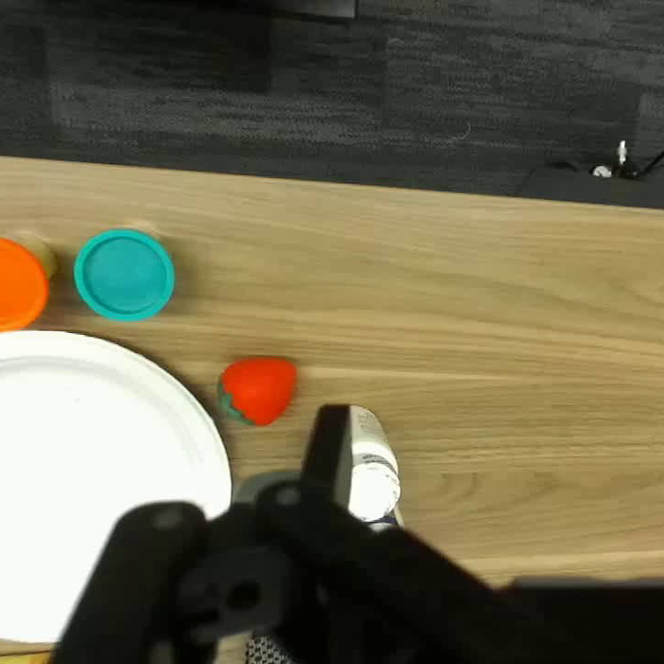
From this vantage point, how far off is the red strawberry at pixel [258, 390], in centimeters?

41.6 cm

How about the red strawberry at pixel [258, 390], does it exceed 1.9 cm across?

Yes

